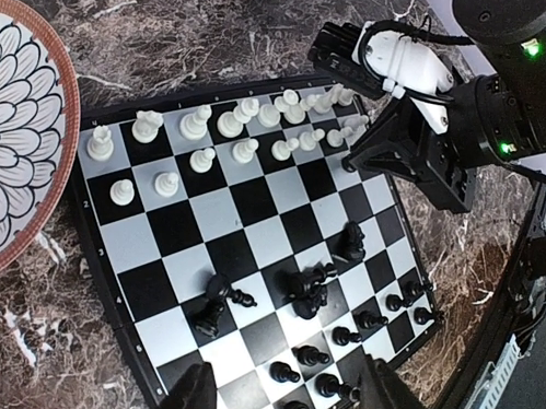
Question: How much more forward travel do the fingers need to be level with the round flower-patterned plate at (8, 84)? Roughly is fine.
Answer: 153 mm.

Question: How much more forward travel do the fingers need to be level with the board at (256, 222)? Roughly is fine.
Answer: 174 mm.

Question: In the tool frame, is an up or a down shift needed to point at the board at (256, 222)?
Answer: In the gripper's own frame, the vertical direction toward the board at (256, 222) is down.

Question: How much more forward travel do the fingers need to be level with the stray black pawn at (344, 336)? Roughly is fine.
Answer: 139 mm.

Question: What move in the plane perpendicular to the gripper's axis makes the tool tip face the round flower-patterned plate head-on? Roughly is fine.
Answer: 191 mm to the left and 63 mm up, roughly.

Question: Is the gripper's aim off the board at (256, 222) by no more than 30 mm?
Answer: no

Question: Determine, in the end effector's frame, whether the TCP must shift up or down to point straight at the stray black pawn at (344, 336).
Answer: In gripper coordinates, the vertical direction toward the stray black pawn at (344, 336) is down.

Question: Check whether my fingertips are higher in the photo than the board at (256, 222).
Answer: No.

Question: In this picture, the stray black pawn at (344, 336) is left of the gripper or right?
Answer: right

